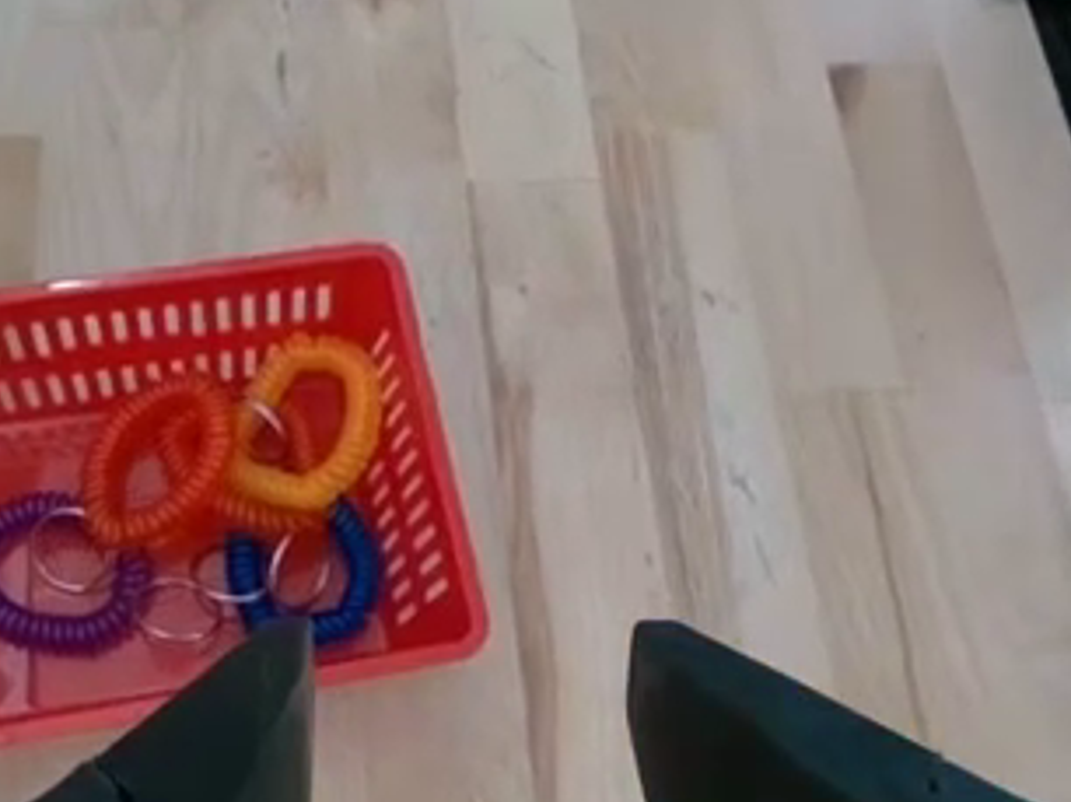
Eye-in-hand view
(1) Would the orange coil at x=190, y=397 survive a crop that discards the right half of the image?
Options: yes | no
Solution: yes
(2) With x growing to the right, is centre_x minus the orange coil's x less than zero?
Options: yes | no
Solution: no
